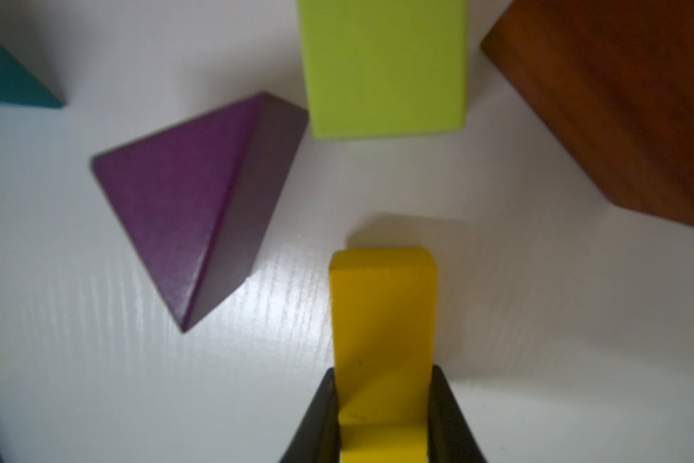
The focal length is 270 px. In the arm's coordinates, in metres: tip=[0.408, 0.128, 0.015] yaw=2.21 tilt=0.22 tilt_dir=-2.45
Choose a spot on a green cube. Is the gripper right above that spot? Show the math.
Green cube: pixel (382, 66)
Spot straight below the gripper: (380, 385)
Error right in the picture ≈ 0.000 m
Error up in the picture ≈ 0.089 m
Picture right, in the arm's axes = (cos(yaw), sin(yaw)) = (cos(2.21), sin(2.21)) = (-0.597, 0.803)
Picture up, in the arm's axes = (-sin(yaw), cos(yaw)) = (-0.803, -0.597)
Move = error right × picture right + error up × picture up = 0.000 × (-0.597, 0.803) + 0.089 × (-0.803, -0.597) = (-0.071, -0.053) m
New position = tip + move = (0.408, 0.128) + (-0.071, -0.053) = (0.337, 0.075) m
Distance to move = √((-0.071)² + (-0.053)²) = 0.089 m
Lined up (within 0.02 m)? 0.089 ≥ 0.02, so no
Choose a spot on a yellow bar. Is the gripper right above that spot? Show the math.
Yellow bar: pixel (382, 308)
Spot straight below the gripper: (380, 385)
Error right in the picture ≈ 0.001 m
Error up in the picture ≈ 0.034 m
Picture right, in the arm's axes = (cos(yaw), sin(yaw)) = (cos(2.21), sin(2.21)) = (-0.597, 0.803)
Picture up, in the arm's axes = (-sin(yaw), cos(yaw)) = (-0.803, -0.597)
Move = error right × picture right + error up × picture up = 0.001 × (-0.597, 0.803) + 0.034 × (-0.803, -0.597) = (-0.028, -0.019) m
New position = tip + move = (0.408, 0.128) + (-0.028, -0.019) = (0.380, 0.109) m
Distance to move = √((-0.028)² + (-0.019)²) = 0.034 m
Lined up (within 0.02 m)? 0.034 ≥ 0.02, so no
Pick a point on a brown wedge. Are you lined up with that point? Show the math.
Brown wedge: pixel (632, 103)
Spot straight below the gripper: (380, 385)
Error right in the picture ≈ 0.053 m
Error up in the picture ≈ 0.084 m
Picture right, in the arm's axes = (cos(yaw), sin(yaw)) = (cos(2.21), sin(2.21)) = (-0.597, 0.803)
Picture up, in the arm's axes = (-sin(yaw), cos(yaw)) = (-0.803, -0.597)
Move = error right × picture right + error up × picture up = 0.053 × (-0.597, 0.803) + 0.084 × (-0.803, -0.597) = (-0.099, -0.008) m
New position = tip + move = (0.408, 0.128) + (-0.099, -0.008) = (0.309, 0.120) m
Distance to move = √((-0.099)² + (-0.008)²) = 0.099 m
Lined up (within 0.02 m)? 0.099 ≥ 0.02, so no
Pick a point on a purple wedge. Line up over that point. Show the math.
Purple wedge: pixel (179, 214)
Spot straight below the gripper: (380, 385)
Error right in the picture ≈ -0.045 m
Error up in the picture ≈ 0.061 m
Picture right, in the arm's axes = (cos(yaw), sin(yaw)) = (cos(2.21), sin(2.21)) = (-0.597, 0.803)
Picture up, in the arm's axes = (-sin(yaw), cos(yaw)) = (-0.803, -0.597)
Move = error right × picture right + error up × picture up = -0.045 × (-0.597, 0.803) + 0.061 × (-0.803, -0.597) = (-0.022, -0.073) m
New position = tip + move = (0.408, 0.128) + (-0.022, -0.073) = (0.386, 0.055) m
Distance to move = √((-0.022)² + (-0.073)²) = 0.076 m
Lined up before the move (within 0.02 m)? 0.076 ≥ 0.02, so no
